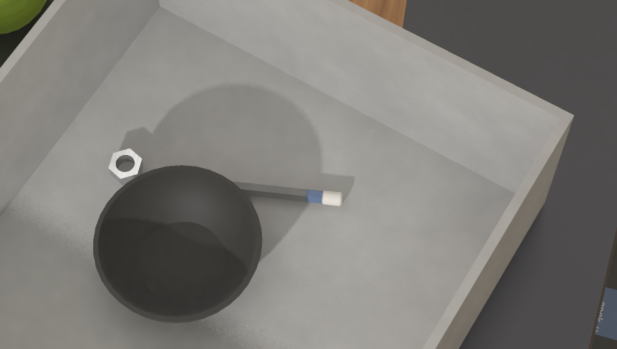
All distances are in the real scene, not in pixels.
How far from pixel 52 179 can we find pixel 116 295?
4.47 inches

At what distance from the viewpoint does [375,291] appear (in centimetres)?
91.1

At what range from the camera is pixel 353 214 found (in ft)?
3.066

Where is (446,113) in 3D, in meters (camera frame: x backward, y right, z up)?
(-0.902, 0.085, 0.038)

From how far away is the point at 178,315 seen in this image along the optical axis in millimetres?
887

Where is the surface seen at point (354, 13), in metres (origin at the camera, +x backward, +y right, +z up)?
(-0.862, 0.027, 0.095)

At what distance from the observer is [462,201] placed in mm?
938

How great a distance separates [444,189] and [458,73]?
4.42 inches

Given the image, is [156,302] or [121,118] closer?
[156,302]

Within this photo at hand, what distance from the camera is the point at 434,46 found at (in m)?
0.852

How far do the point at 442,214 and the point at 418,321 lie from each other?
7.4 cm

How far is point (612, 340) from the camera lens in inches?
63.49

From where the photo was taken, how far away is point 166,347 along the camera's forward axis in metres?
0.897

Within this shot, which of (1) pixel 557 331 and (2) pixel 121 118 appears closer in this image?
(1) pixel 557 331

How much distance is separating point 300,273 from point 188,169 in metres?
0.096

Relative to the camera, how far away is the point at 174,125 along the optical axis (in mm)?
963
